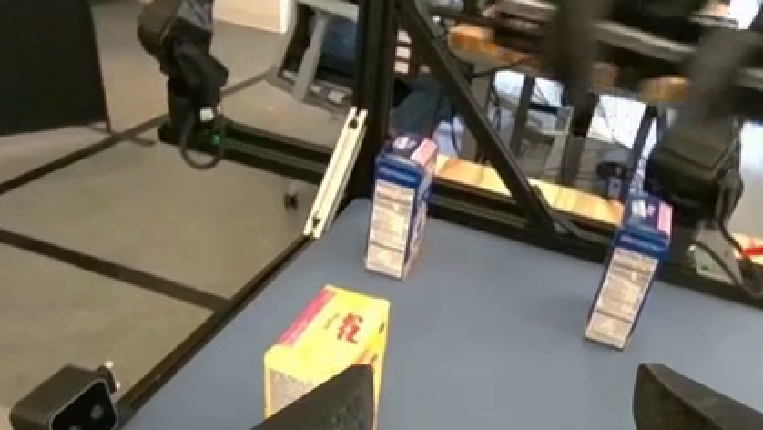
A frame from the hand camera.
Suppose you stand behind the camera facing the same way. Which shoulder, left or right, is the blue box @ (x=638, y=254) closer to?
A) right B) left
A)
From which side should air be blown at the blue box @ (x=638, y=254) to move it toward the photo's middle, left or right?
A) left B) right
B)
